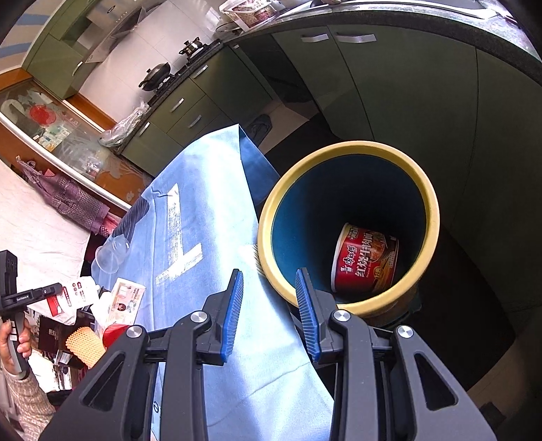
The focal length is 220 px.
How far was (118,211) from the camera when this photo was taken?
4.045ft

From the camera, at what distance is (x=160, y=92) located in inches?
57.71

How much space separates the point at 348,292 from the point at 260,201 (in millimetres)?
366

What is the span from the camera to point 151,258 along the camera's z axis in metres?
0.343

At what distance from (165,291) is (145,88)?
6.171 feet

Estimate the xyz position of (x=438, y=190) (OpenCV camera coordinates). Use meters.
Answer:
(0.530, -0.097, 0.523)

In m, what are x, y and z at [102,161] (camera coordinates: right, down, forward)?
(-1.301, -0.469, 1.241)

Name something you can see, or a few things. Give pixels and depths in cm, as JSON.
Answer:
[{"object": "red noodle cup", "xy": [366, 261], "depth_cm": 31.7}]

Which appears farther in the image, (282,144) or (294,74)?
(282,144)

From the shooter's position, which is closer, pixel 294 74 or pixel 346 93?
pixel 346 93

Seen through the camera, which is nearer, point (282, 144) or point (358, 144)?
point (358, 144)

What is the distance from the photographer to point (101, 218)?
3.715ft

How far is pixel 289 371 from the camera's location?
6.86 inches

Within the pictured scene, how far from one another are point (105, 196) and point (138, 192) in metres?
0.378

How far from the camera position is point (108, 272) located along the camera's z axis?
473 mm

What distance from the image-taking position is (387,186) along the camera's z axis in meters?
0.276

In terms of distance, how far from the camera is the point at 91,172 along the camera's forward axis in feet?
3.583

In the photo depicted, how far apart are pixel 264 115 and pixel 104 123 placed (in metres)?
1.594
